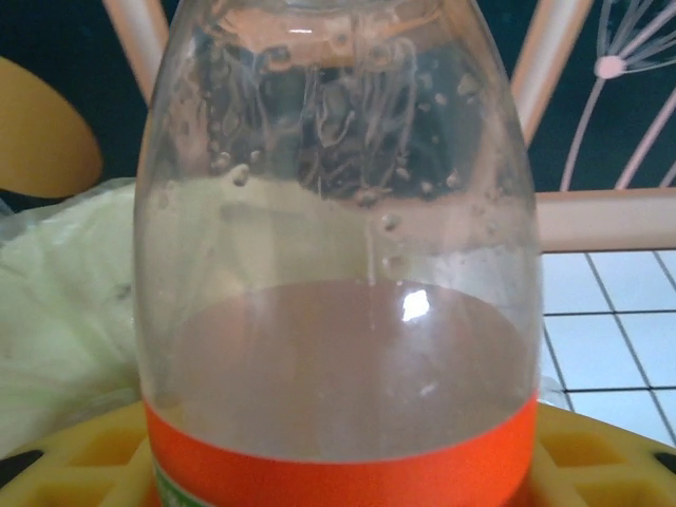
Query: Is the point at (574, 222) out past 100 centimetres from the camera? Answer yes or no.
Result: no
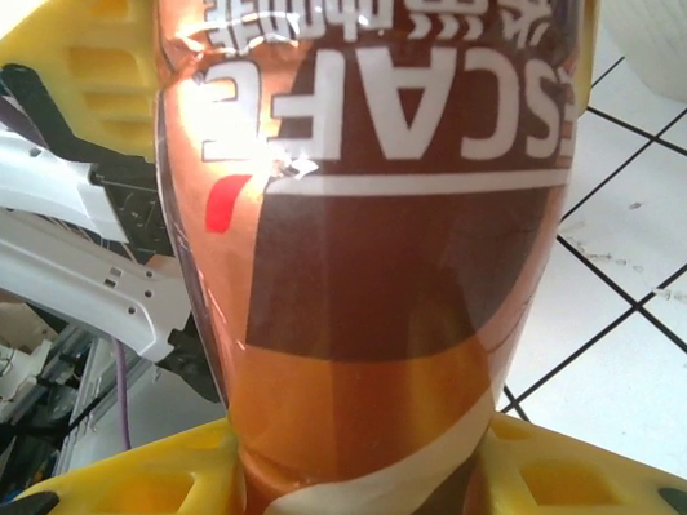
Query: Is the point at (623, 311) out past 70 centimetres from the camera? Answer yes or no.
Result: no
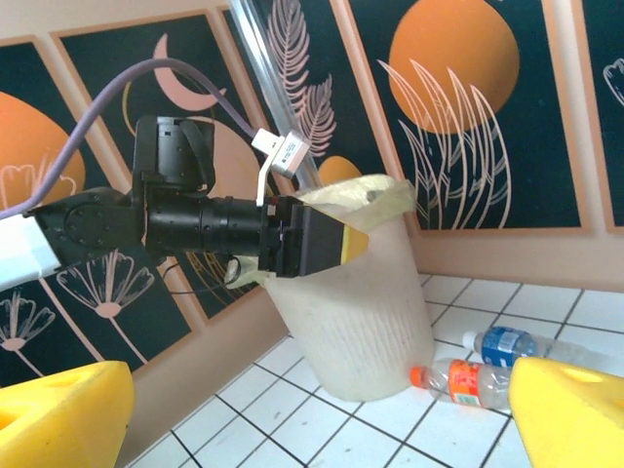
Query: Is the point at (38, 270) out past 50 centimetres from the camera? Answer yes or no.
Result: no
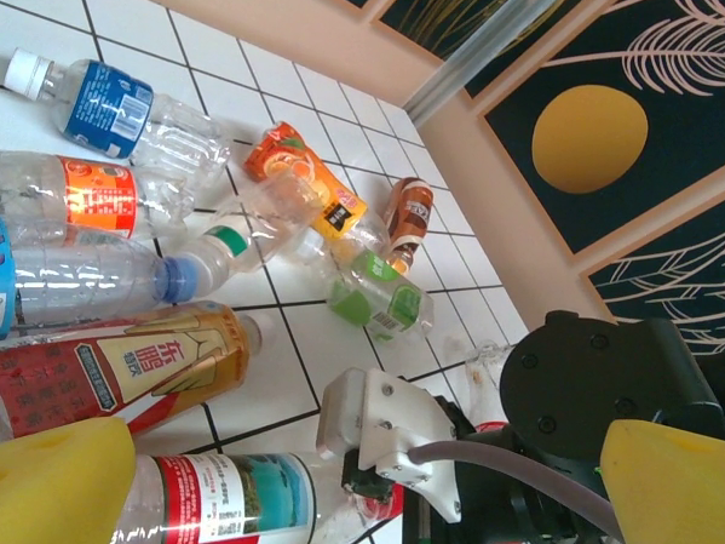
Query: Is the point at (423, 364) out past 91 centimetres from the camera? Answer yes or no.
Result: no
